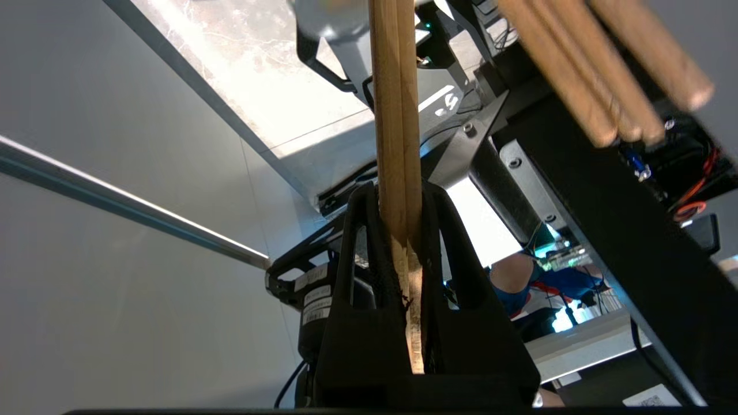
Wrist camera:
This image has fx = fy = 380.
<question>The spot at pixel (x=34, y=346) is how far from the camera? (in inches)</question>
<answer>About 11.1 inches.</answer>
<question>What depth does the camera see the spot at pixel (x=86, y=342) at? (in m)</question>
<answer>About 0.322 meters.</answer>
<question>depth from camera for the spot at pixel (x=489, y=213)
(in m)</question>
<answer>About 0.341 meters.</answer>
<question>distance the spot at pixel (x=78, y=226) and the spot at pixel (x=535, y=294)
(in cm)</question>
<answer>About 141.9 centimeters.</answer>
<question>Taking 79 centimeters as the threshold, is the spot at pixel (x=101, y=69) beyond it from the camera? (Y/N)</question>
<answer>N.</answer>
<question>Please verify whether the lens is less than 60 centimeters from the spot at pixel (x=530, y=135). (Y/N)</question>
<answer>Y.</answer>
